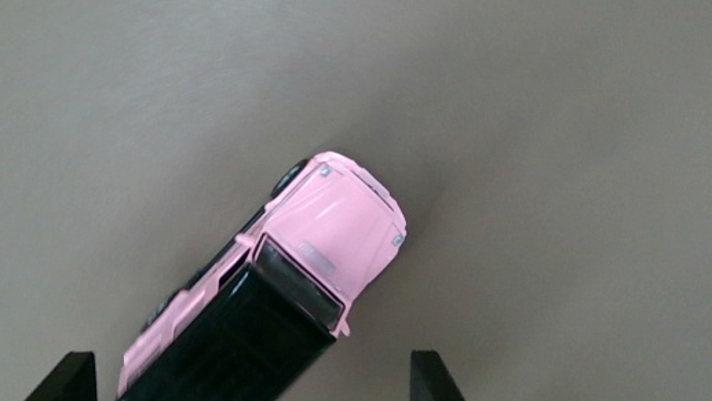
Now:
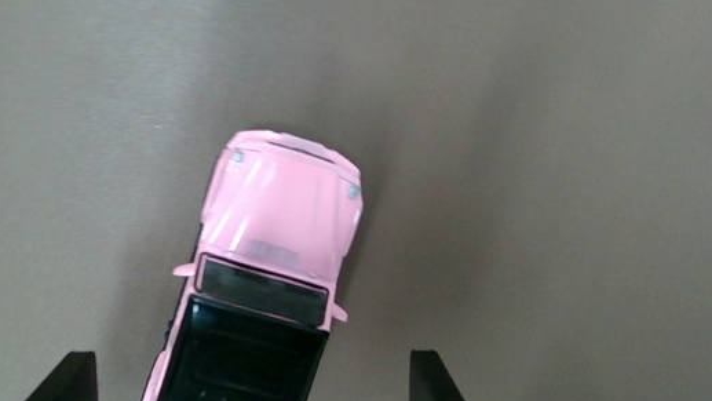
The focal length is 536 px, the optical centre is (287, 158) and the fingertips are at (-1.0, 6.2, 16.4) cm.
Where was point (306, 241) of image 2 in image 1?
[345, 260]
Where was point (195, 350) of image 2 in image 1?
[232, 304]
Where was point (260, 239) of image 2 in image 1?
[312, 243]
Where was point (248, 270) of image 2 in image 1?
[292, 263]
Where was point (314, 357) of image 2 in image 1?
[317, 351]
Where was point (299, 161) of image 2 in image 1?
[368, 197]
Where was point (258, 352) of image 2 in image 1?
[276, 328]
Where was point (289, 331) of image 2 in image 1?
[307, 323]
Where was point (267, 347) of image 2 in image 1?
[286, 327]
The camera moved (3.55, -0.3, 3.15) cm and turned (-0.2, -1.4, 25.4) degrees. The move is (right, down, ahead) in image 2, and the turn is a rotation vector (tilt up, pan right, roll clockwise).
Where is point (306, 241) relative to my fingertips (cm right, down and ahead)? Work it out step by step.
Match in image 1: (345, 260)
Lens distortion: small
With the camera's turn undone = (345, 260) rotated by (0.2, 1.4, -25.4) degrees = (396, 221)
Parallax in x = 396 - 306 = 90 px
Pixels from centre = 396 - 287 = 109 px
Depth = (focal length * move right - pixels from centre * move ahead) / parallax = (536 * 3.55 - 109 * 3.15) / 90 = (1902.8 - 343.35) / 90 = 1559.45 / 90 = 17.3 cm
Right of the camera = (x - centre x) * depth / focal length = (306 - 287) * 17.3 / 536 = 0.6 cm
Down from the camera = (y - centre y) * depth / focal length = (241 - 158) * 17.3 / 536 = 2.7 cm
From the fingertips = (right, down, depth) - fingertips = (0.6, 2.7, 17.3) - (-1.0, 6.2, 16.4) = (1.6, -3.5, 0.9) cm
Would the fingertips close on that exact spot? no
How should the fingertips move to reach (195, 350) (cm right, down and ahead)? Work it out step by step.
Match in image 1: (232, 304)
Lens distortion: small
With the camera's turn undone = (232, 304) rotated by (0.2, 1.4, -25.4) degrees = (312, 309)
Parallax in x = 312 - 195 = 117 px
Pixels from centre = 312 - 287 = 25 px
Depth = (focal length * move right - pixels from centre * move ahead) / parallax = (536 * 3.55 - 25 * 3.15) / 117 = (1902.8 - 78.75) / 117 = 1824.05 / 117 = 15.6 cm
Right of the camera = (x - centre x) * depth / focal length = (195 - 287) * 15.6 / 536 = -2.7 cm
Down from the camera = (y - centre y) * depth / focal length = (350 - 158) * 15.6 / 536 = 5.6 cm
From the fingertips = (right, down, depth) - fingertips = (-2.7, 5.6, 15.6) - (-1.0, 6.2, 16.4) = (-1.7, -0.6, -0.8) cm
Would the fingertips close on that exact spot? yes
